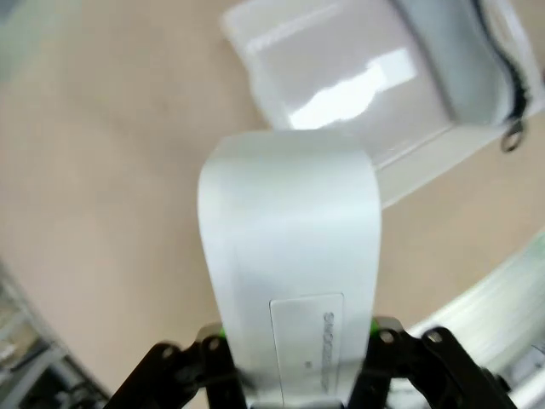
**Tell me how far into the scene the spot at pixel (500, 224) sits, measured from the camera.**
35.4 cm

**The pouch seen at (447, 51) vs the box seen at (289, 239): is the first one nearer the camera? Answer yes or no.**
no

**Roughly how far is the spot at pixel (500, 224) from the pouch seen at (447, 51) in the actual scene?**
25.2 cm

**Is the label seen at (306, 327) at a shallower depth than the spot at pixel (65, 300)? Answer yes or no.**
yes

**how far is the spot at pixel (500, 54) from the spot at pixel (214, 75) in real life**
29.8 cm

